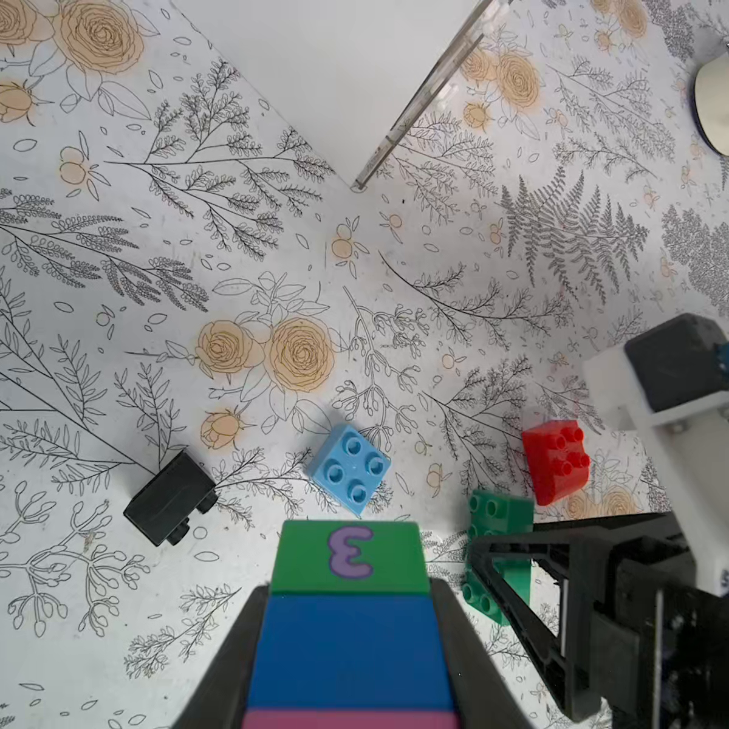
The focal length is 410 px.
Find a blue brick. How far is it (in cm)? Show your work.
Pixel: (350, 651)
Endpoints: (256, 651), (442, 653)
Span in the image = √((442 − 256)² + (653 − 651)²) = 186 px
Physical span ≈ 3.1 cm
Distance from the camera = focal length × physical span ÷ span in the image = 410 × 3.1 ÷ 186 = 6.8 cm
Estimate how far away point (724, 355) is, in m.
0.142
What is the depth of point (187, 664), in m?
0.193
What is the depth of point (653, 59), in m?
0.378
